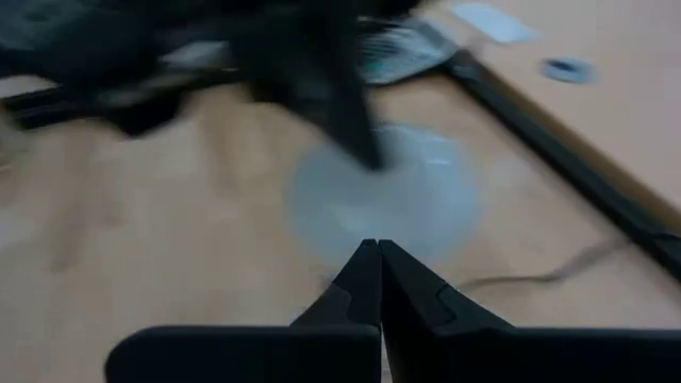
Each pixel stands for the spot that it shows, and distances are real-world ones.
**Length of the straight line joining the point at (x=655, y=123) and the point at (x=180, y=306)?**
About 0.577 m.

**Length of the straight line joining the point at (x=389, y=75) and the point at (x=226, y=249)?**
About 0.339 m.

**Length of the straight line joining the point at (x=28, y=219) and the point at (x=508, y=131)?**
About 0.567 m.

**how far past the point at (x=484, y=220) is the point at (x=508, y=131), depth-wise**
About 0.085 m.

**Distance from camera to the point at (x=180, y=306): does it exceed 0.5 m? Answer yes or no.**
no

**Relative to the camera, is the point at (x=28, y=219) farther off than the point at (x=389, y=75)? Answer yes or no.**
no

